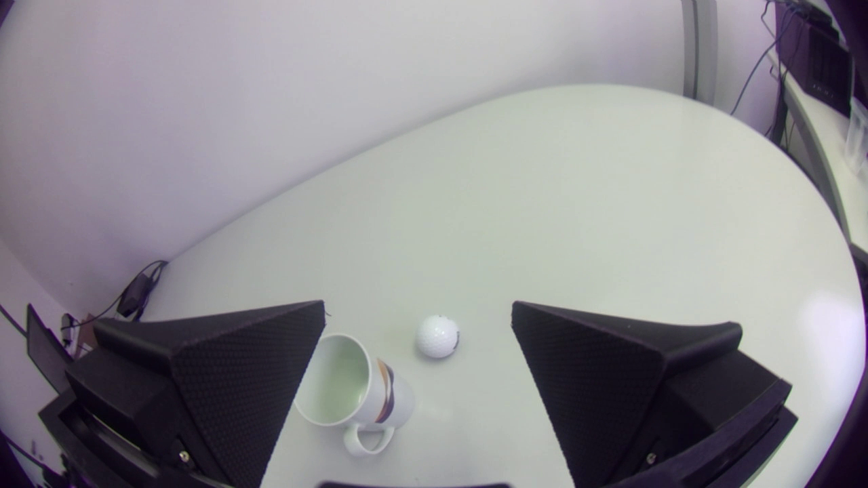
The image puts the ball at a depth of 281 mm.
The real width of the ball is roughly 40 mm.
